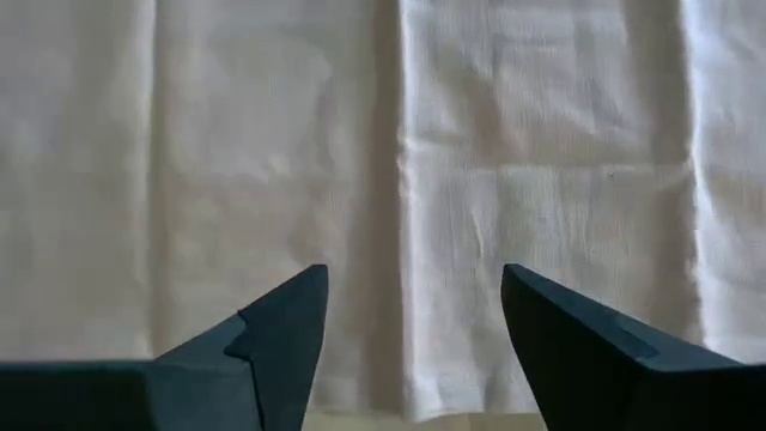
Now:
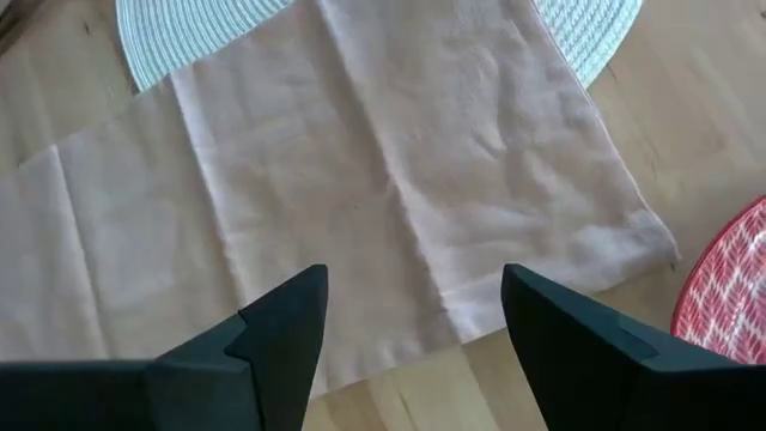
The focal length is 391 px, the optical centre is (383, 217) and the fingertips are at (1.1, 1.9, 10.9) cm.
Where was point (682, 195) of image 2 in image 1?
out of view
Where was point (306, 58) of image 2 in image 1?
out of view
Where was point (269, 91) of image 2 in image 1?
out of view
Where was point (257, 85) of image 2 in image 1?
out of view
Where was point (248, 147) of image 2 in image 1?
[478, 28]
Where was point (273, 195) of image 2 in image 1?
[493, 110]
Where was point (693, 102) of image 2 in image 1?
out of view
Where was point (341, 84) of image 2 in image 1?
out of view
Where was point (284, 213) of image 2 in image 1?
[499, 142]
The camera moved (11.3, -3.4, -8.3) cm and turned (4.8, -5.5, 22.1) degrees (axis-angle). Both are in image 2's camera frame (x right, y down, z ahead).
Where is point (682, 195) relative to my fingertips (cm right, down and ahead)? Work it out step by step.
Match in image 1: out of view, so can't triangulate
Estimated depth ≈ 20.1 cm
Right of the camera ≈ 15.6 cm
Down from the camera ≈ -1.1 cm
From the fingertips = (right, down, depth) - fingertips = (15.6, -1.1, 20.1) - (1.1, 1.9, 10.9) = (14.5, -3.0, 9.2) cm
Between the fingers? no
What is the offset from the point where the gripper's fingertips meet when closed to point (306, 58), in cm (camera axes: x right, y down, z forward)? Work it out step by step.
Match in image 1: out of view, so can't triangulate
Estimated depth ≈ 24.5 cm
Right of the camera ≈ -4.9 cm
Down from the camera ≈ -10.1 cm
From the fingertips = (right, down, depth) - fingertips = (-4.9, -10.1, 24.5) - (1.1, 1.9, 10.9) = (-6.0, -12.0, 13.6) cm
Between the fingers? no
